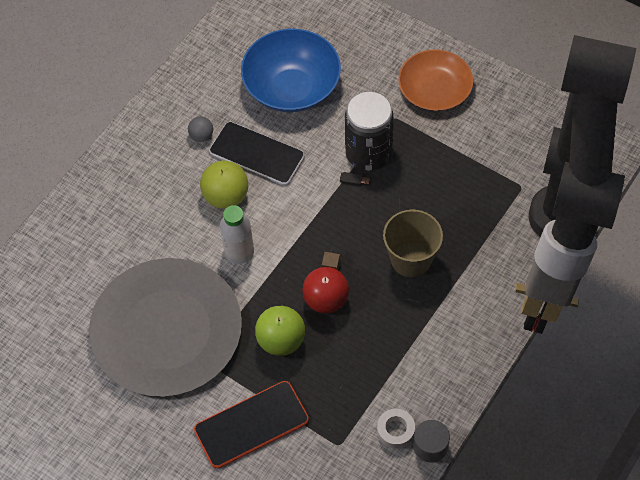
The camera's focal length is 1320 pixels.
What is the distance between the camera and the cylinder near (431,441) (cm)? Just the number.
191
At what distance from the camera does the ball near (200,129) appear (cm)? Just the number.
219
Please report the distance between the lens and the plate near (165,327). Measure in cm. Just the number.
205
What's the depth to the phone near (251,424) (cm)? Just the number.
196
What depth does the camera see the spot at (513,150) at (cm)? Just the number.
220
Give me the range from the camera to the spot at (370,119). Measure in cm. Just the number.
209
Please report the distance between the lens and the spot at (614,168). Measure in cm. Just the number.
218
